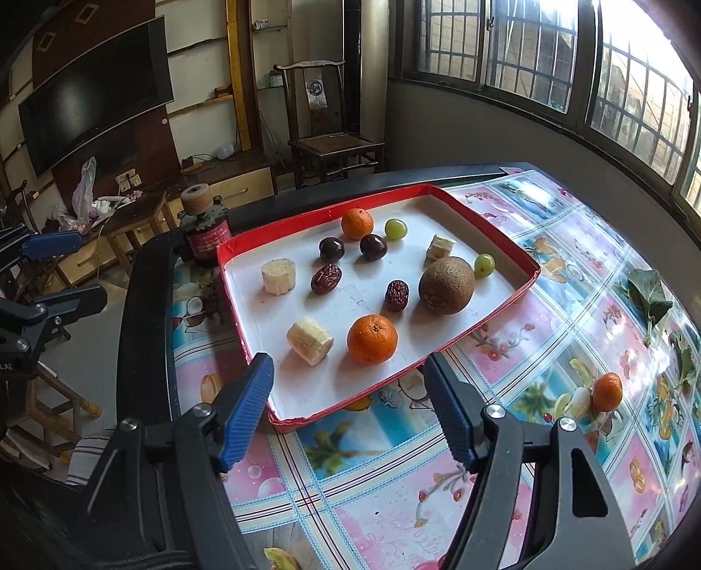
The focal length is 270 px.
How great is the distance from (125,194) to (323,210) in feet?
6.635

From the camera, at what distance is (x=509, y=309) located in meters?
0.238

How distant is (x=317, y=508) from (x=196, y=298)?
22.0 centimetres

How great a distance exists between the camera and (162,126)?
1.276m

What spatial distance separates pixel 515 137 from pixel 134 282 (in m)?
1.553

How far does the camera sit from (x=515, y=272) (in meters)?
0.263

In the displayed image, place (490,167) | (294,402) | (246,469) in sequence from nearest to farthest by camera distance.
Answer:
(246,469), (294,402), (490,167)

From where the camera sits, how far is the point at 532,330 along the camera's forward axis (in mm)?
220

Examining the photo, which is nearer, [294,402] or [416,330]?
[294,402]

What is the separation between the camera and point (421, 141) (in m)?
1.595

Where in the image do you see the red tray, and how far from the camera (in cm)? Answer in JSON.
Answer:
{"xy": [443, 193], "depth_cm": 33.5}

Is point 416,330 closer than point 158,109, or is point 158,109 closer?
point 416,330

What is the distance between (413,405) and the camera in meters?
0.180

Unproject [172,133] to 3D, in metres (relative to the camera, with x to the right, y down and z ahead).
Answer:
(-1.231, -1.093, 1.367)

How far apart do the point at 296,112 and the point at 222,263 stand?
59.90 inches

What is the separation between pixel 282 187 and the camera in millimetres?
1902

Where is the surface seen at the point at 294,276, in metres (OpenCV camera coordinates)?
(-0.049, -0.011, 0.245)

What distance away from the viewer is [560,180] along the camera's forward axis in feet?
2.958
